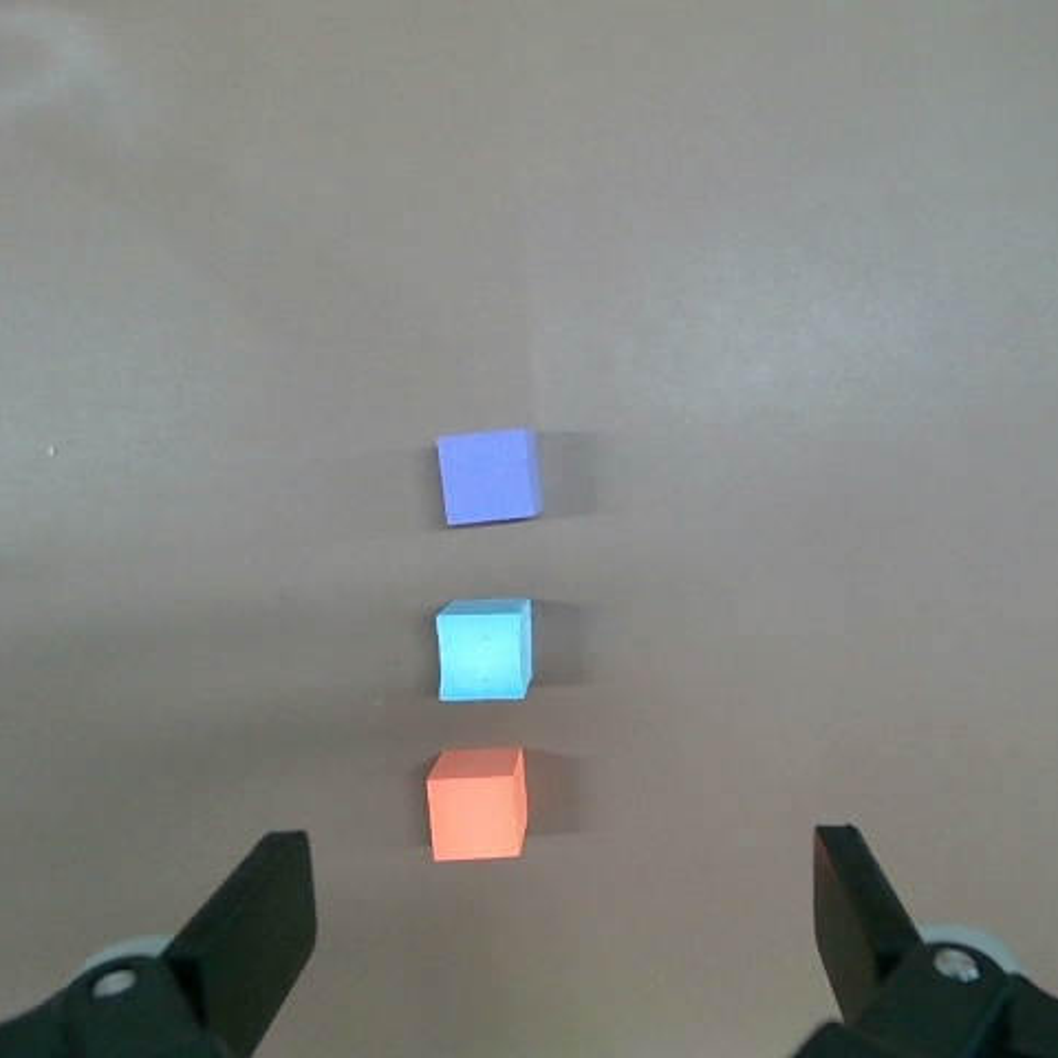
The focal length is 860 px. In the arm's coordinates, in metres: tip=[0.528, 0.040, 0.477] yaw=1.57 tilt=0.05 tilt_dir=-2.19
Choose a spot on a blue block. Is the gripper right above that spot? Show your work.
Blue block: at (486, 649)
Where the gripper would land: (624, 554)
Offset right in the image ≈ -0.096 m
Offset up in the image ≈ -0.058 m
Image right, in the arm's axes = (cos(yaw), sin(yaw)) = (cos(1.57), sin(1.57)) = (0.001, 1.000)
Image up, in the arm's axes = (-sin(yaw), cos(yaw)) = (-1.000, 0.001)
Move = offset right × image right + offset up × image up = -0.096 × (0.001, 1.000) + (-0.058) × (-1.000, 0.001) = (0.058, -0.096) m
Target = tip + move = (0.528, 0.040) + (0.058, -0.096) = (0.586, -0.056) m
Length of the move = √(0.058² + (-0.096)²) = 0.112 m
Lined up (within 0.02 m)? 0.112 ≥ 0.02, so no
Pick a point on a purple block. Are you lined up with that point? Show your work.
Purple block: at (486, 474)
Where the gripper would land: (624, 554)
Offset right in the image ≈ -0.091 m
Offset up in the image ≈ 0.063 m
Image right, in the arm's axes = (cos(yaw), sin(yaw)) = (cos(1.57), sin(1.57)) = (0.001, 1.000)
Image up, in the arm's axes = (-sin(yaw), cos(yaw)) = (-1.000, 0.001)
Move = offset right × image right + offset up × image up = -0.091 × (0.001, 1.000) + 0.063 × (-1.000, 0.001) = (-0.063, -0.091) m
Target = tip + move = (0.528, 0.040) + (-0.063, -0.091) = (0.465, -0.051) m
Length of the move = √((-0.063)² + (-0.091)²) = 0.111 m
Lined up (within 0.02 m)? 0.111 ≥ 0.02, so no
